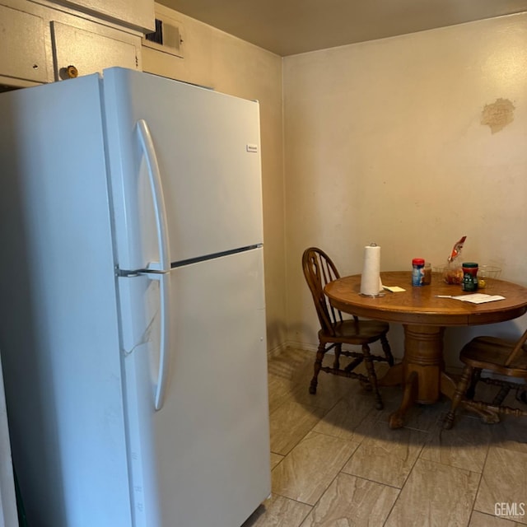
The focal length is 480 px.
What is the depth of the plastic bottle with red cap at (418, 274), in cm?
290.8
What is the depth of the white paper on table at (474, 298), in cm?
257.4
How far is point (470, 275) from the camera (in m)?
2.75
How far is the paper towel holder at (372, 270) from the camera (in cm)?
271.9
